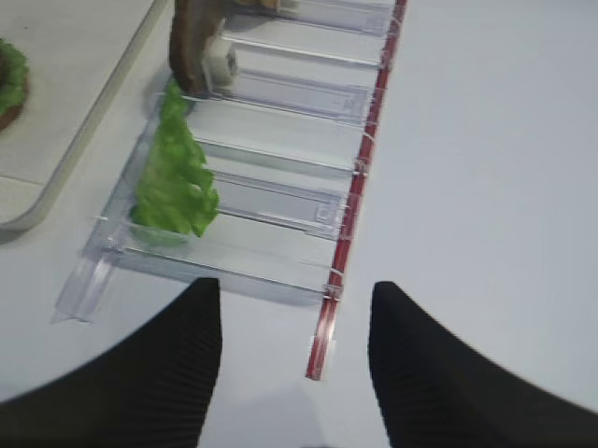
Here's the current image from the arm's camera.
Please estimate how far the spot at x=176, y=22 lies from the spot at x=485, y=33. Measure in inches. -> 11.6 inches
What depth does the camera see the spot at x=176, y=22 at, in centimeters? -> 32.3 centimeters
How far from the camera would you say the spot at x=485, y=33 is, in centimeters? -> 44.4 centimeters
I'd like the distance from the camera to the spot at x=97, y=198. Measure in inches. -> 14.3 inches
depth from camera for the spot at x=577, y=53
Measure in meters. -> 0.433 meters
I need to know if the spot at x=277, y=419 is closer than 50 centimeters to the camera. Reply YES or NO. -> YES
